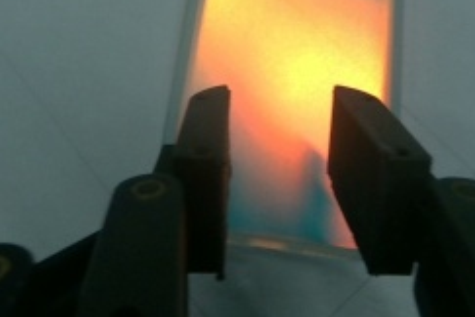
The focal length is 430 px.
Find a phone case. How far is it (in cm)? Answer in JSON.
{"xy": [290, 36], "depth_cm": 15.2}
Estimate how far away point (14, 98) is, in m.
0.158
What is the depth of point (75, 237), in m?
0.142
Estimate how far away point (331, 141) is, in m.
0.102
